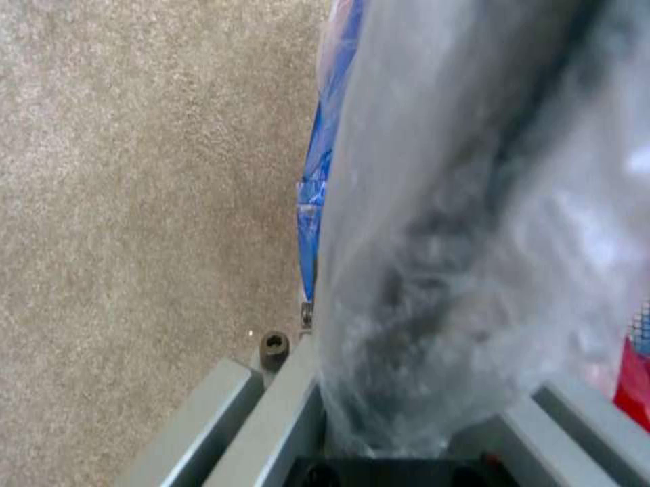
Question: More than 14 inches between the camera and the spot at pixel <103, 122>?
Answer: No

Question: Estimate how far from the lens the spot at pixel <137, 240> is. Tell me briefly.
Answer: Roughly 11.0 inches.

Question: Report the point-to-point distance between the spot at pixel <193, 216> and the spot at pixel <96, 90>. Tell me briefly.
Answer: Best guess: 4.5 inches.

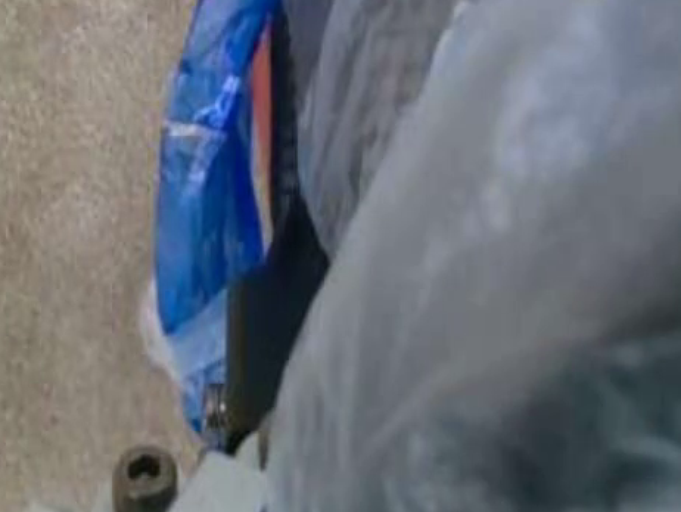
Question: More than 5 inches between the camera and the spot at pixel <46, 242>?
Answer: Yes

Question: Estimate how far from the lens the spot at pixel <40, 346> is. Tell me briefly.
Answer: Roughly 12.4 inches.

Question: Report the point-to-point distance between the spot at pixel <75, 440> and the spot at pixel <46, 242>. Tell me briefly.
Answer: Best guess: 2.7 inches.

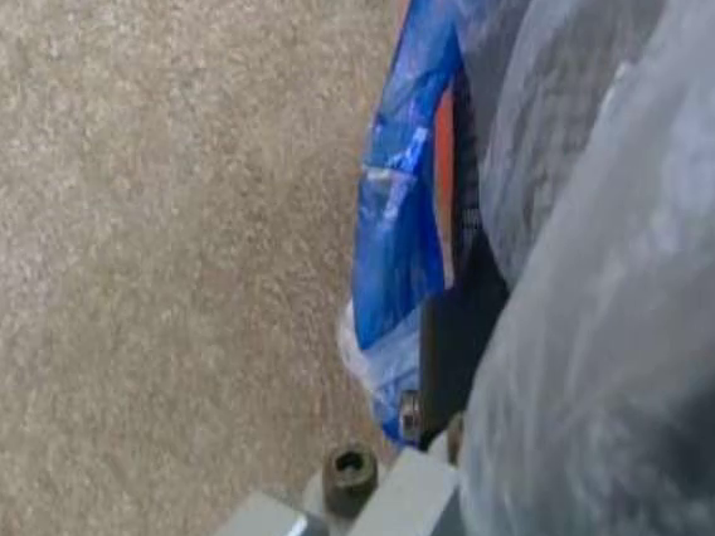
Question: More than 9 inches between the camera and the spot at pixel <322, 432>?
Answer: Yes

Question: Estimate how far from the lens the spot at pixel <68, 364> is. Tell me briefly.
Answer: Roughly 11.8 inches.

Question: Report the point-to-point distance between the spot at pixel <278, 167> and the spot at pixel <118, 446>. Tell me briefly.
Answer: Best guess: 4.8 inches.

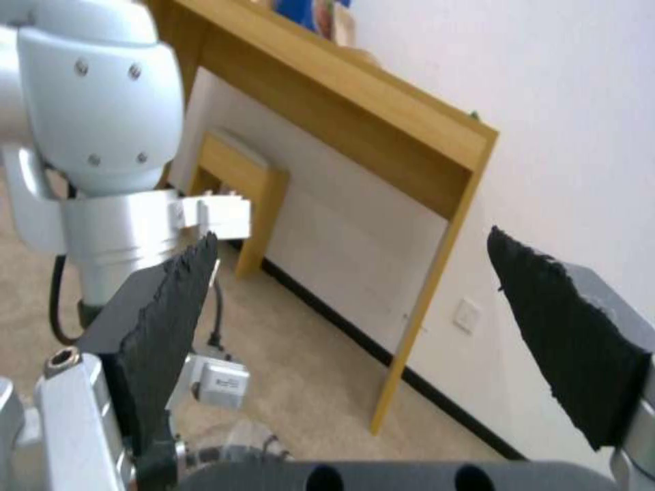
Question: More than 70 inches between the camera and the spot at pixel <477, 135>?
Answer: No

Question: Estimate how far from the lens the spot at pixel <463, 408> is. Tell me briefly.
Answer: Roughly 52.3 inches.

Question: Report the point-to-point distance between the spot at pixel <477, 135> and the spot at pixel <463, 408>. Tell me briefly.
Answer: Best guess: 34.0 inches.

